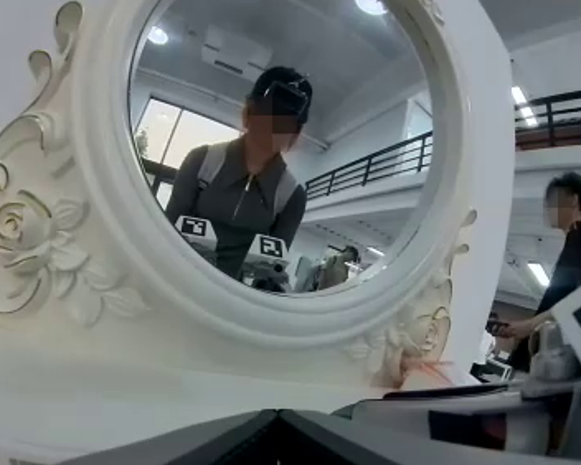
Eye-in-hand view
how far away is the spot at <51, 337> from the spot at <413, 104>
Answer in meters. roughly 5.043 m
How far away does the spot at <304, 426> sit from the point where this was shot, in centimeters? roughly 7.3 cm
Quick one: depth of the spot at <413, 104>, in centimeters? roughly 400.9 cm
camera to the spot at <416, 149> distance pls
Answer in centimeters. roughly 379.4 cm
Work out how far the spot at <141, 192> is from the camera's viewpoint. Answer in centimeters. roughly 19.1 cm
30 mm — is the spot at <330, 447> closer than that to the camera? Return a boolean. false
